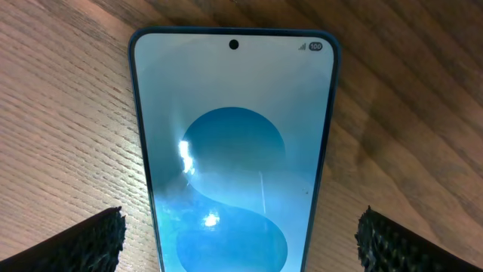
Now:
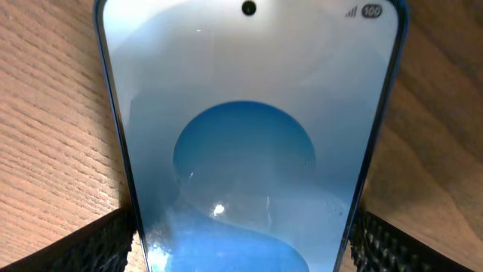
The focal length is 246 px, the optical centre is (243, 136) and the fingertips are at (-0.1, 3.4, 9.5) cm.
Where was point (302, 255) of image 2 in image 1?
[279, 227]
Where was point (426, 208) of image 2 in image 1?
[376, 191]
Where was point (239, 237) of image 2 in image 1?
[229, 214]
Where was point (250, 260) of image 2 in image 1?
[238, 233]
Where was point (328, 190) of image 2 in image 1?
[295, 173]
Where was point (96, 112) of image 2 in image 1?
[122, 116]
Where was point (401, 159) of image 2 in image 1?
[352, 151]
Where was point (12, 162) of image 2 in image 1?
[53, 156]
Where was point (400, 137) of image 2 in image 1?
[349, 133]
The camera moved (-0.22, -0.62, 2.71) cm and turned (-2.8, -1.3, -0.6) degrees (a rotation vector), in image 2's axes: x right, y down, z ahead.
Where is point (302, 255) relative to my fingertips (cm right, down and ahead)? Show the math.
Same point in image 1: (279, 227)
Lens distortion: small
Without the rotation = (279, 227) rotated by (2.8, 1.3, 0.6) degrees = (283, 214)
Disparity in y = 214 - 255 = -41 px
Pixels from centre = 214 - 136 = 78 px
Depth = (focal length * move down - pixels from centre * move ahead) / disparity = (246 * (-0.62) - 78 * 2.71) / (-41) = (-152.52 - 211.38) / (-41) = -363.9 / (-41) = 8.9 cm
Right of the camera = (x - centre x) * depth / focal length = (302 - 243) * 8.9 / 246 = 2.1 cm
Down from the camera = (y - centre y) * depth / focal length = (255 - 136) * 8.9 / 246 = 4.3 cm
Offset = (right, down, depth) - fingertips = (2.1, 4.3, 8.9) - (-0.1, 3.4, 9.5) = (2.2, 0.9, -0.6) cm
Between the fingers? maybe
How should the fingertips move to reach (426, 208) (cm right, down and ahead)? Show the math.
Same point in image 1: (376, 191)
Lens distortion: small
Without the rotation = (376, 191) rotated by (2.8, 1.3, 0.6) degrees = (381, 181)
Disparity in x = 381 - 426 = -45 px
Pixels from centre = 381 - 243 = 138 px
Depth = (focal length * move right - pixels from centre * move ahead) / disparity = (246 * (-0.22) - 138 * 2.71) / (-45) = (-54.12 - 373.98) / (-45) = -428.1 / (-45) = 9.5 cm
Right of the camera = (x - centre x) * depth / focal length = (426 - 243) * 9.5 / 246 = 7.1 cm
Down from the camera = (y - centre y) * depth / focal length = (208 - 136) * 9.5 / 246 = 2.8 cm
Offset = (right, down, depth) - fingertips = (7.1, 2.8, 9.5) - (-0.1, 3.4, 9.5) = (7.2, -0.6, 0.0) cm
Between the fingers? no
